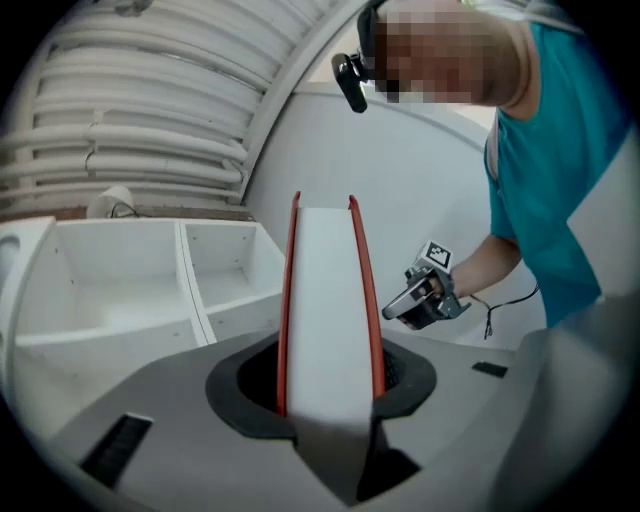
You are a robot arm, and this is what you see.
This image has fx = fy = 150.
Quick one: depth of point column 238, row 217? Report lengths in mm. 1077 mm
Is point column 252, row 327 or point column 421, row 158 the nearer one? Point column 252, row 327
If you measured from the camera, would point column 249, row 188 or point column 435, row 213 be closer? Point column 435, row 213
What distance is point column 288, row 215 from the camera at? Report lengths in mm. 953 mm
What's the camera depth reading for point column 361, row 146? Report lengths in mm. 648 mm
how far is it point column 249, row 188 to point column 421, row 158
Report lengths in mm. 1317 mm
